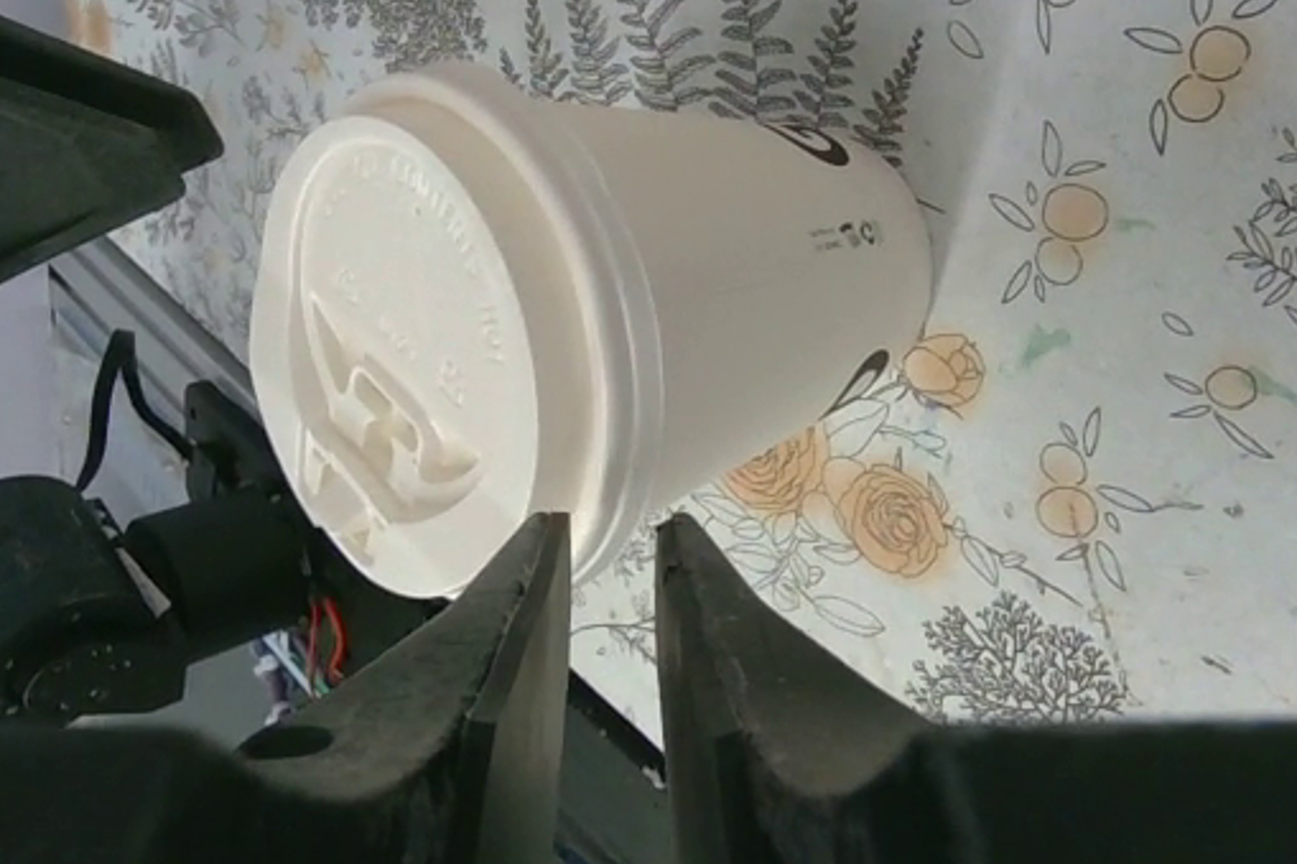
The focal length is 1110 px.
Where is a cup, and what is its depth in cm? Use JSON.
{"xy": [587, 291], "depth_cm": 15.5}
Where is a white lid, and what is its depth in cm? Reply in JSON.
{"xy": [393, 342], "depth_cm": 18.1}
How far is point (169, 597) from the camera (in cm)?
41.3
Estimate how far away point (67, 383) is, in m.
0.68
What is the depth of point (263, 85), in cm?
42.5
